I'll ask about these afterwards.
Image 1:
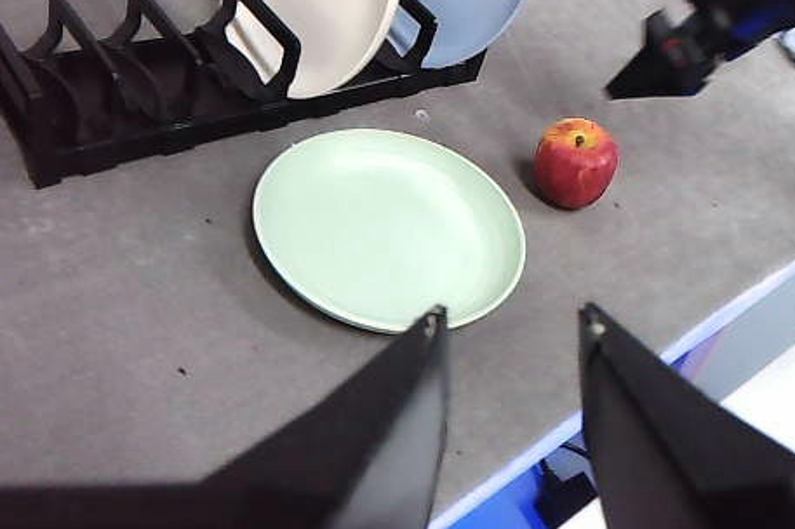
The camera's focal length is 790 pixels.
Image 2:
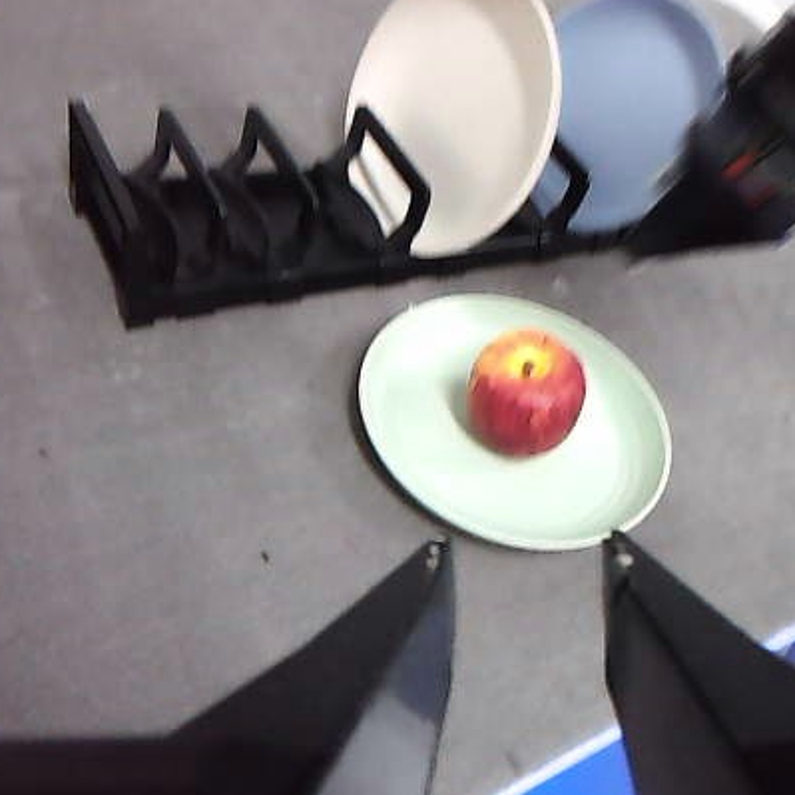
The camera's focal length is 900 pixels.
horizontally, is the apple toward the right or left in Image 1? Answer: right
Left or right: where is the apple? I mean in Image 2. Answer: right
